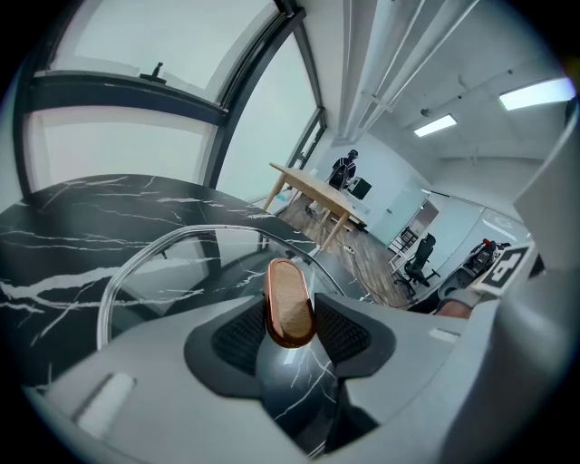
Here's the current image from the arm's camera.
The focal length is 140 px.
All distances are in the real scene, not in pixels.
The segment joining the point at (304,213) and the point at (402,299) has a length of 2.4 m.
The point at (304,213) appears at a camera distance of 2.7 m.
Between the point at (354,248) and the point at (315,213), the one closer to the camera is the point at (354,248).
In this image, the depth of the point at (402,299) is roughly 1.8 m.
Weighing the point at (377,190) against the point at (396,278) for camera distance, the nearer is the point at (396,278).
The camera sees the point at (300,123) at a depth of 1.7 m.
